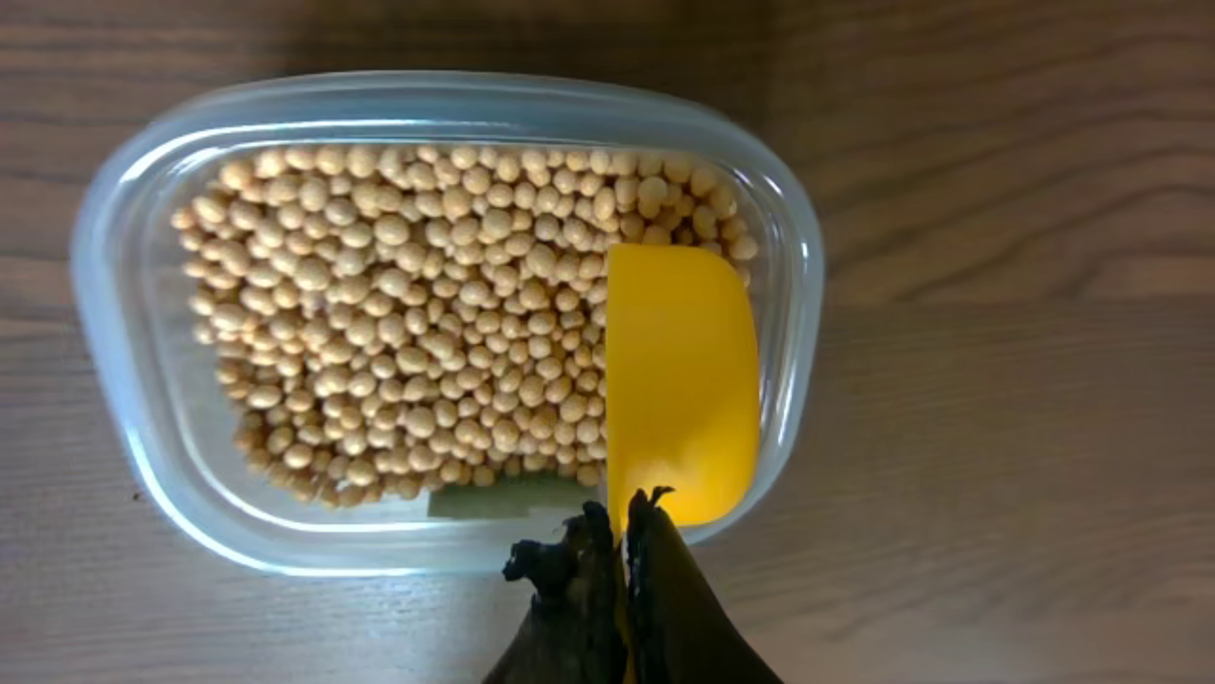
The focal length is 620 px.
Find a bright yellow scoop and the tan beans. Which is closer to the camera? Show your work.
Bright yellow scoop: pixel (680, 380), depth ≈ 11.2 cm
Tan beans: pixel (416, 323), depth ≈ 15.5 cm
Depths: 11.2 < 15.5
Closer to the camera: bright yellow scoop
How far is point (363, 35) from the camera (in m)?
0.174
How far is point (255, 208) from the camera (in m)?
0.138
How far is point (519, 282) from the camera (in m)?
0.159
